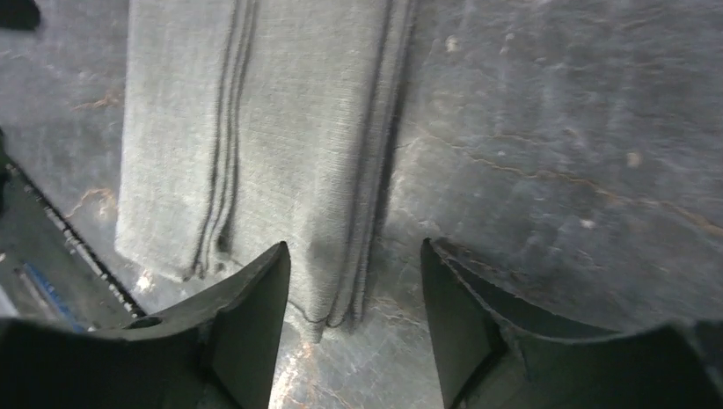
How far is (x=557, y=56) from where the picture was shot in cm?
12.7

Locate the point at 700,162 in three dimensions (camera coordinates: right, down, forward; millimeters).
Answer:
(100, -12, 112)

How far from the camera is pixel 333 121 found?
0.510 ft

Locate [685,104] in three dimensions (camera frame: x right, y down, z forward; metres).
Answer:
(0.096, -0.030, 0.113)

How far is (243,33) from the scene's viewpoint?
18.3 cm

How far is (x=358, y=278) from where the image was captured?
16.8cm

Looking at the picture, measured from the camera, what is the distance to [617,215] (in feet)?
0.40

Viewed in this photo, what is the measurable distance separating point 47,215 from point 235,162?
221 mm

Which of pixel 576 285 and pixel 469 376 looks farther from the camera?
pixel 576 285

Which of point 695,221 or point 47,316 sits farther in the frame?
point 47,316

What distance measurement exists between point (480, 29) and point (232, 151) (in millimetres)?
125

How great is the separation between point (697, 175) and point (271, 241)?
0.16m

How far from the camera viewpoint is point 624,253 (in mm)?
123

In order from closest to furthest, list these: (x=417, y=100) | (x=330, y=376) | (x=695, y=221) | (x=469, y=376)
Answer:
(x=469, y=376) < (x=695, y=221) < (x=417, y=100) < (x=330, y=376)

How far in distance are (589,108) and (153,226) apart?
226 mm

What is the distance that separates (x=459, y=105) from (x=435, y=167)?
25 millimetres

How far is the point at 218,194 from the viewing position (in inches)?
7.69

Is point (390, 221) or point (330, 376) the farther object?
point (330, 376)

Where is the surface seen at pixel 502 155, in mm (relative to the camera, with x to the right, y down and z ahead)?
(51, -18, 138)

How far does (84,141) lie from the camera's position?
0.27 meters

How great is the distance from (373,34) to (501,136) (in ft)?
0.21

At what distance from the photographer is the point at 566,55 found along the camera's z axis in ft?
0.41

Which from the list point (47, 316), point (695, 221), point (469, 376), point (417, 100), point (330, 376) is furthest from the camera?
point (47, 316)
